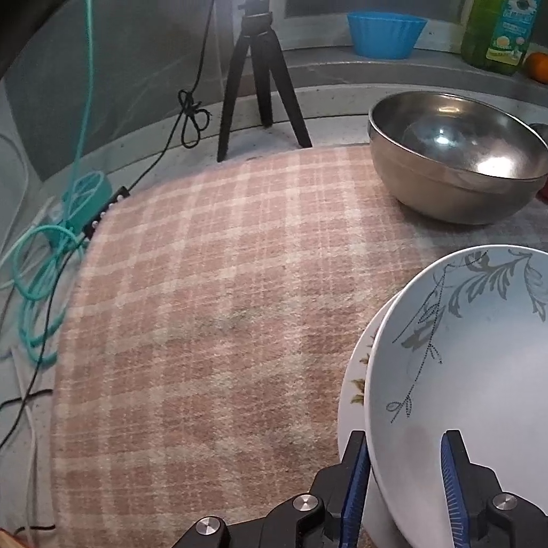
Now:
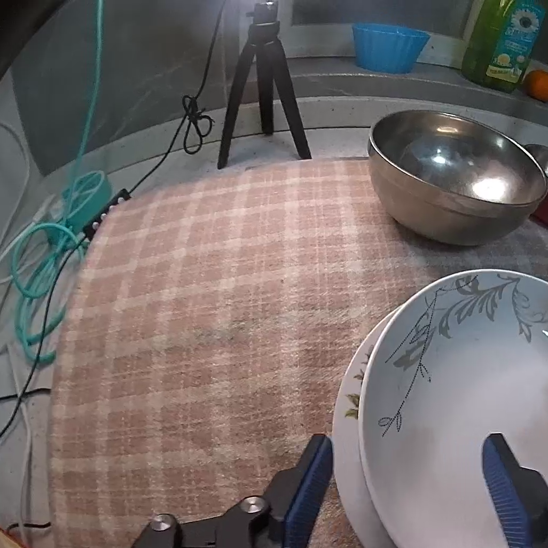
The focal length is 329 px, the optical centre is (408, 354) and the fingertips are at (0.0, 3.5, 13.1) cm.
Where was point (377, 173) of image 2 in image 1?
[379, 154]
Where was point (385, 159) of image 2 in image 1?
[387, 139]
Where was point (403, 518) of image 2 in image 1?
[413, 510]
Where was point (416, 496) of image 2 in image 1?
[426, 487]
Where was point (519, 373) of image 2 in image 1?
[535, 353]
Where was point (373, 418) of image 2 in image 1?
[380, 404]
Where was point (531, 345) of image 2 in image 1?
[546, 324]
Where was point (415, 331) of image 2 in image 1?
[424, 311]
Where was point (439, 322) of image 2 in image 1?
[448, 300]
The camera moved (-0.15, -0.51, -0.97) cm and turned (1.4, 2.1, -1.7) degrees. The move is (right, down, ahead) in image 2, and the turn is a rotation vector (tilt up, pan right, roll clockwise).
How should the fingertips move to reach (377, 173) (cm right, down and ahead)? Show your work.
Same point in image 1: (379, 154)
Lens distortion: too large to triangulate
Estimated depth ~ 20.0 cm
Right of the camera ~ -2.1 cm
Down from the camera ~ -12.5 cm
Offset = (right, down, depth) - fingertips = (-2.1, -12.5, 20.0) - (0.0, 3.5, 13.1) = (-2.1, -16.0, 6.9) cm
Would the fingertips close on that exact spot? no
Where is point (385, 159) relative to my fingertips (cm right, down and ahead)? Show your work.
Same point in image 1: (387, 139)
Lens distortion: too large to triangulate
Estimated depth ~ 18.3 cm
Right of the camera ~ -1.4 cm
Down from the camera ~ -12.4 cm
Offset = (right, down, depth) - fingertips = (-1.4, -12.4, 18.3) - (0.0, 3.5, 13.1) = (-1.4, -15.9, 5.2) cm
Would the fingertips close on that exact spot? no
